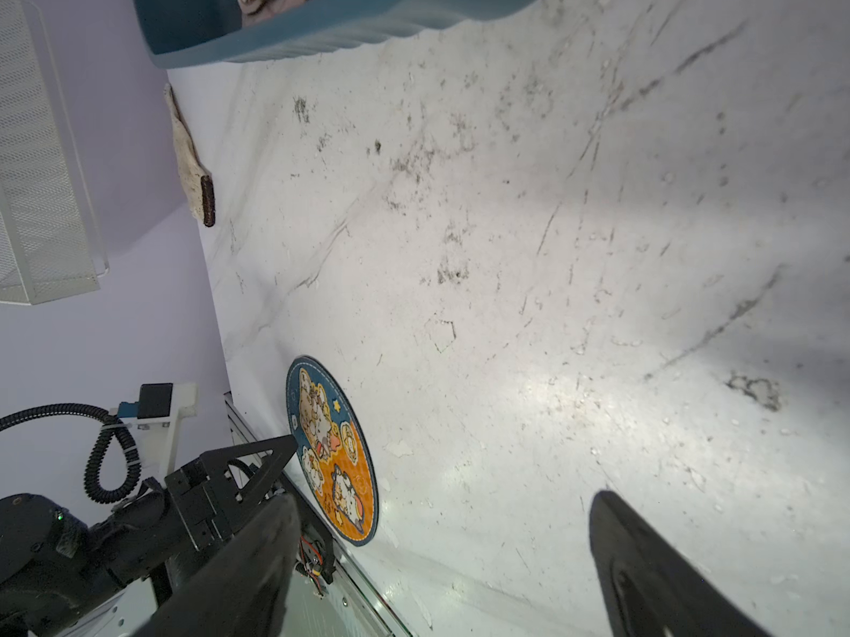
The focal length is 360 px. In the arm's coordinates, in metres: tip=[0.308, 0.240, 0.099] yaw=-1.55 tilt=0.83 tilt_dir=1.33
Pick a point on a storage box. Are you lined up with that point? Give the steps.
Storage box: pixel (322, 31)
Where the gripper would land if lowered straight down: (589, 401)
Gap right in the image: about -0.063 m
Gap up in the image: about 0.120 m
Image right, in the arm's axes = (cos(yaw), sin(yaw)) = (cos(-1.55), sin(-1.55)) = (0.021, -1.000)
Image up, in the arm's axes = (-sin(yaw), cos(yaw)) = (1.000, 0.021)
Move = gap right * image right + gap up * image up = -0.063 * (0.021, -1.000) + 0.120 * (1.000, 0.021) = (0.119, 0.066) m
Goal = tip + move = (0.308, 0.240) + (0.119, 0.066) = (0.427, 0.306) m
Distance to move = sqrt(0.119^2 + 0.066^2) = 0.136 m
Lined up (within 0.02 m)? 0.136 >= 0.02, so no
